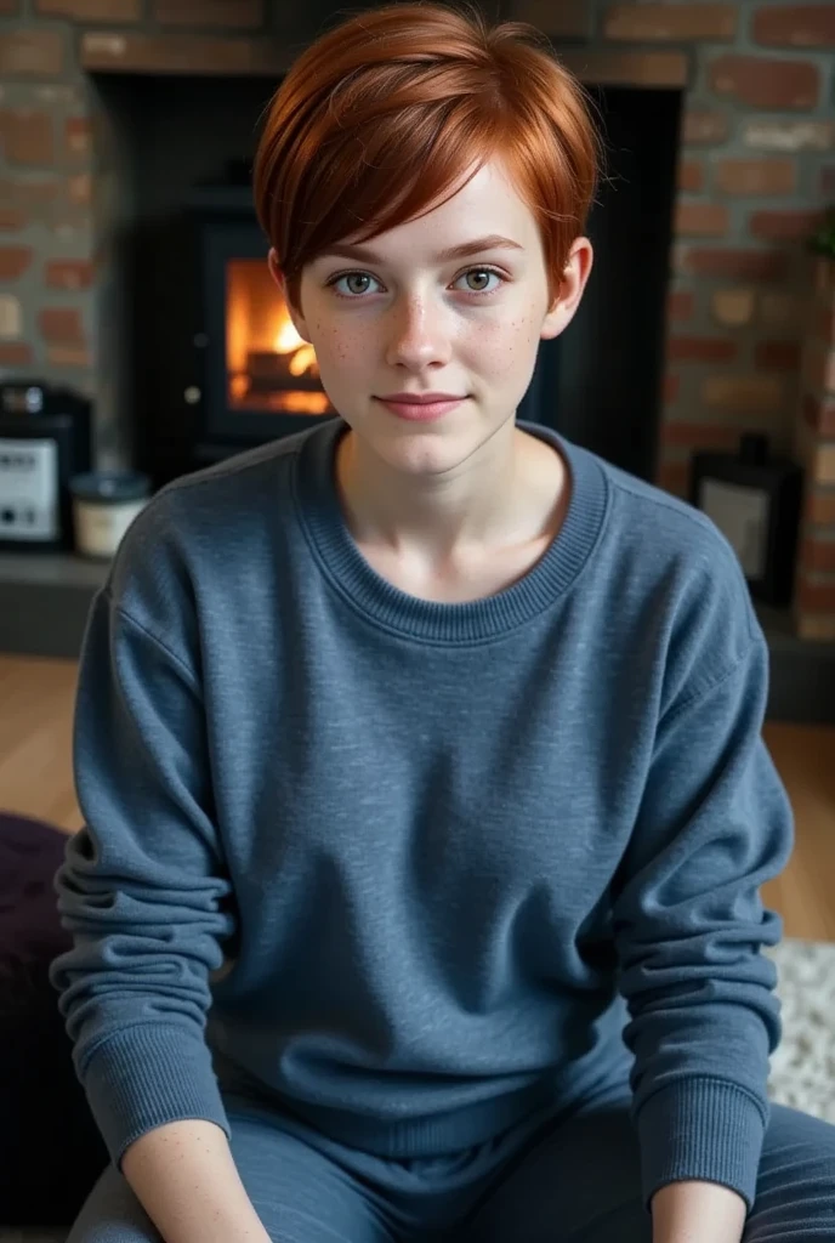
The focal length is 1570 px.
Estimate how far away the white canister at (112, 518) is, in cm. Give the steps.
Endpoints: (109, 471), (109, 560)
Actual size ≈ 16.8 cm
Apparent size = 560 - 471 = 89 px
Distance = focal length × actual size / apparent size = 1570 × 16.8 / 89 = 296.4 cm
